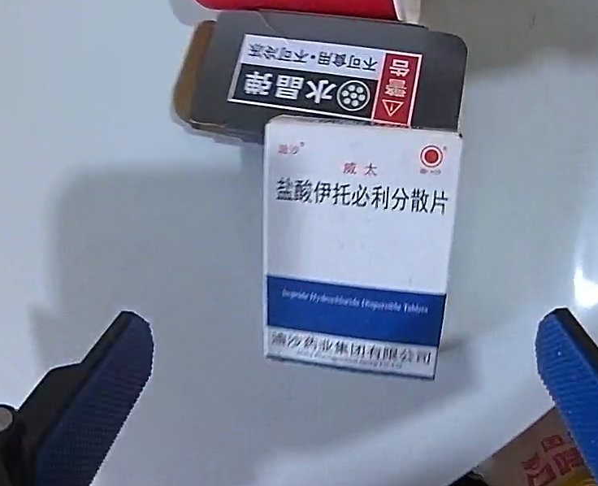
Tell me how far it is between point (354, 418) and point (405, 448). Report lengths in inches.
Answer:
I'd say 0.9 in.
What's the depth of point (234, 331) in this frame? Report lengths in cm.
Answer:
Around 19.8 cm.
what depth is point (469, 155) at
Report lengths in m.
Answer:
It's about 0.181 m away.
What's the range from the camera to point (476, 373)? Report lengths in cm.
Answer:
About 17.6 cm.
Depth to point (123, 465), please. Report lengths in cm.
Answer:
20.6 cm or so.
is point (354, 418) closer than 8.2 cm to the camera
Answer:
No.
